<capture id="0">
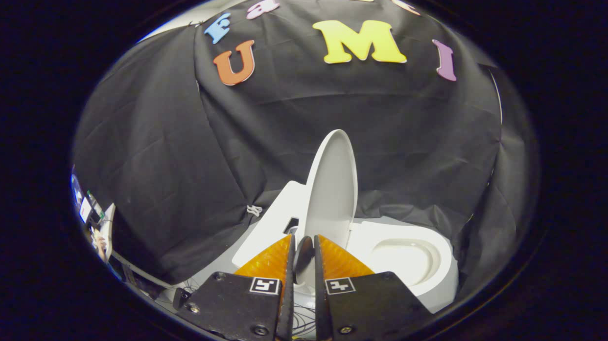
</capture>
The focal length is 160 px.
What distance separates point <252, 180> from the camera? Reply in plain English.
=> The scene depth at point <252, 180> is 1193 mm.
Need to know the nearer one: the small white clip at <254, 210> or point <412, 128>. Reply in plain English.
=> The nearer to the camera, of the small white clip at <254, 210> and point <412, 128>, is point <412, 128>.
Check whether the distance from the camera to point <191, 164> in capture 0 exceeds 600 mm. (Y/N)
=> Y
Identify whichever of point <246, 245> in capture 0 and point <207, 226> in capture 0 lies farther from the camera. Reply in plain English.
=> Ranking point <246, 245> in capture 0 and point <207, 226> in capture 0 by depth, the farther comes out as point <207, 226> in capture 0.
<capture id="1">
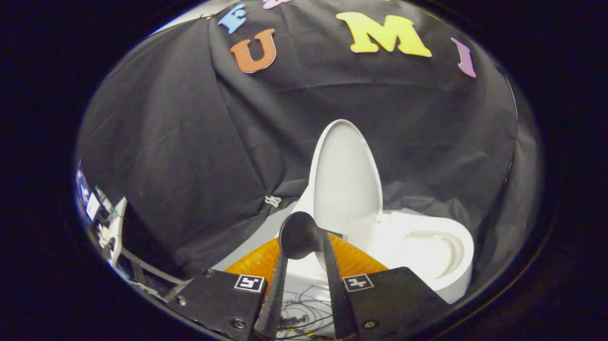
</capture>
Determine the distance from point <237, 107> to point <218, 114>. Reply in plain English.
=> The direct distance between point <237, 107> and point <218, 114> works out to 143 mm.
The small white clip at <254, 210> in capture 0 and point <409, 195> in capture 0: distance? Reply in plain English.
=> From the small white clip at <254, 210> in capture 0 to point <409, 195> in capture 0 it is 1185 mm.
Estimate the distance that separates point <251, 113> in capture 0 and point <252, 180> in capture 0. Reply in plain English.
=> As the crow flies, point <251, 113> in capture 0 to point <252, 180> in capture 0 is 586 mm.
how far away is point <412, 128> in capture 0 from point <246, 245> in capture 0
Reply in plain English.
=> Taking depth into account, point <246, 245> in capture 0 and point <412, 128> in capture 0 are 927 mm apart.
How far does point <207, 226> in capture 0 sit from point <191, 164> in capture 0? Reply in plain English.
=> Going straight from point <191, 164> in capture 0 to point <207, 226> in capture 0 covers 538 mm.
